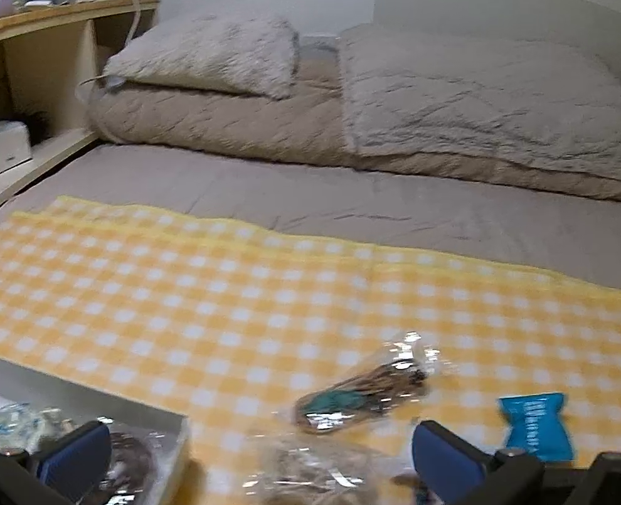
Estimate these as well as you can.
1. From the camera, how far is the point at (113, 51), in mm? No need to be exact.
It's 953mm away.
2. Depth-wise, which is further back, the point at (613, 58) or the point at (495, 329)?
The point at (613, 58), I'd say.
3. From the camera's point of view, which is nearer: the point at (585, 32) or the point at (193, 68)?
It's the point at (193, 68).
